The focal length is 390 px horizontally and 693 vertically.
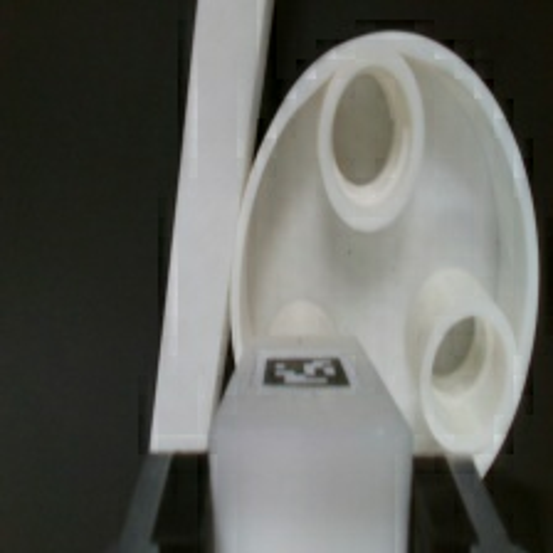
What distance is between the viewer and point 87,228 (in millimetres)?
166

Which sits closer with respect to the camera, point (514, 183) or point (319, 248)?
point (514, 183)

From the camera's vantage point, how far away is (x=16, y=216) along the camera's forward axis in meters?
0.167

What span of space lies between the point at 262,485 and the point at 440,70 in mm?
96

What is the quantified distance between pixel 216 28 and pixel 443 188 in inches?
3.52

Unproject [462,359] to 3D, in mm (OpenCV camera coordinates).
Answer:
(72, 19, 155)

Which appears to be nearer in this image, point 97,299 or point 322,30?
point 322,30

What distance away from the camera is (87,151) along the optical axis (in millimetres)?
161

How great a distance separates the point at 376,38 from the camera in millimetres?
124

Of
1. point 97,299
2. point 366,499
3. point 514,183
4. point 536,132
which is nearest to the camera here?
point 366,499

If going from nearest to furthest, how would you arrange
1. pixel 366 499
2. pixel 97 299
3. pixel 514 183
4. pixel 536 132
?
pixel 366 499, pixel 514 183, pixel 536 132, pixel 97 299

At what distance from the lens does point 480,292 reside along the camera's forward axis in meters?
0.141

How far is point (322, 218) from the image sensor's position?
153 mm

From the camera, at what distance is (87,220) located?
166 mm

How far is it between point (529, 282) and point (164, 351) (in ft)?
0.417

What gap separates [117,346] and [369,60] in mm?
126

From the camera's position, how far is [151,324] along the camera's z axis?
0.171m

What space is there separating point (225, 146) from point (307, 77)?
0.029m

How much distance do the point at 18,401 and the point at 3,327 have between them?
0.021 metres

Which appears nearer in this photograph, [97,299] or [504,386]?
[504,386]

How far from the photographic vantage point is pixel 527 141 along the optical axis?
151 millimetres

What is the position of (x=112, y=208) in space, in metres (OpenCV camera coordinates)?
(-0.071, -0.015, 0.164)

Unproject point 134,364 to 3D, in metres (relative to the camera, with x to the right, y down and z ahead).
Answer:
(-0.065, 0.023, 0.174)
